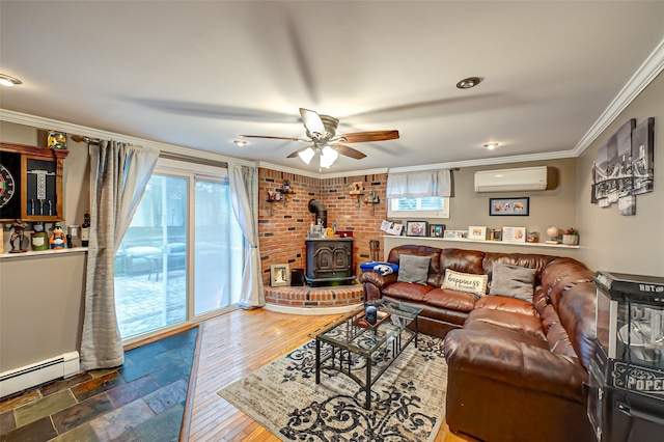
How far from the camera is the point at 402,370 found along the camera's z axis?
97.1 inches

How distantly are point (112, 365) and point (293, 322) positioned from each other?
193cm

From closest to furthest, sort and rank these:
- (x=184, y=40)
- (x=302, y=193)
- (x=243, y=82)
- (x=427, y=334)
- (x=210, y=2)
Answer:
1. (x=210, y=2)
2. (x=184, y=40)
3. (x=243, y=82)
4. (x=427, y=334)
5. (x=302, y=193)

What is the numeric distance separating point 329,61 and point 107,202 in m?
2.62

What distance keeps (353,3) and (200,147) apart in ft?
9.41

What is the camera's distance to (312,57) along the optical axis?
1356 mm

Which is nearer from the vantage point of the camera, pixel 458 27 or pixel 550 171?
pixel 458 27

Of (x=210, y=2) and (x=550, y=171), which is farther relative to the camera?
(x=550, y=171)

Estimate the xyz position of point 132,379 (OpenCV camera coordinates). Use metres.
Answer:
(-1.82, 1.44, 2.36)

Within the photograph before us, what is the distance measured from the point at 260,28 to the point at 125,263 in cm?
303

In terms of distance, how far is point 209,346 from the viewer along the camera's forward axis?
2943 millimetres

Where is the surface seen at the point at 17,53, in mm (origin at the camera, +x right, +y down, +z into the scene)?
(-1625, -865, 1336)

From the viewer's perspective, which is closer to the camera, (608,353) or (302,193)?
(608,353)

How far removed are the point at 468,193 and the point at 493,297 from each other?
1.57m

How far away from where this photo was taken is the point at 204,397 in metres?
2.11

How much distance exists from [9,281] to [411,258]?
167 inches

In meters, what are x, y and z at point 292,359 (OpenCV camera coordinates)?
(-0.41, 1.42, 2.66)

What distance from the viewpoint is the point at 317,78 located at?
5.10 feet

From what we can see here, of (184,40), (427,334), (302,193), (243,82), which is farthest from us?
(302,193)

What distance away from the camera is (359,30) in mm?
1154

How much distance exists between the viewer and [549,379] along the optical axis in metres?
1.46

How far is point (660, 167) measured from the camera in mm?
1370

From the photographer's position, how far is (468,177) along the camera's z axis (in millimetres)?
3945
